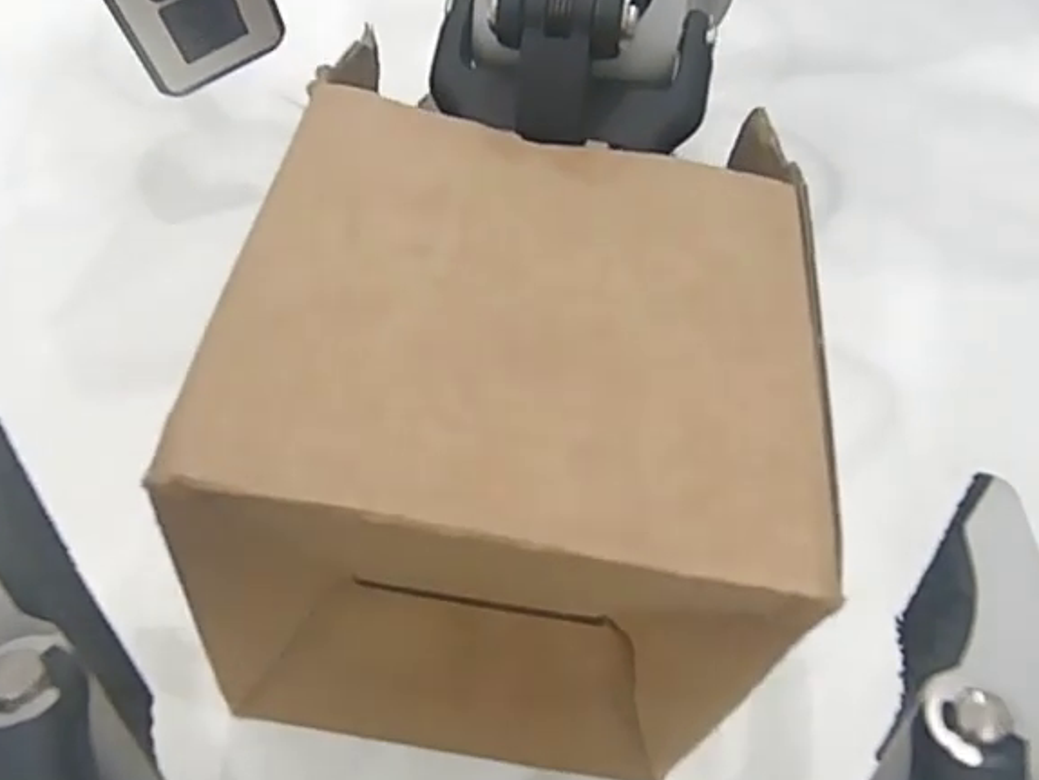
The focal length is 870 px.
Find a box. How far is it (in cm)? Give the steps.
Location: (495, 476)
Opposite edges: (174, 408), (831, 457)
Size in the image = √((831 - 174)² + (457 - 408)²) = 659 px
Real size ≈ 7.7 cm
Depth = focal length · real size / size in the image = 870 · 7.7 / 659 = 10.2 cm
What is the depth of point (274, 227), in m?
0.118
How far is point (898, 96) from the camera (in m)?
0.325
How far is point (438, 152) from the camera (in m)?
0.132
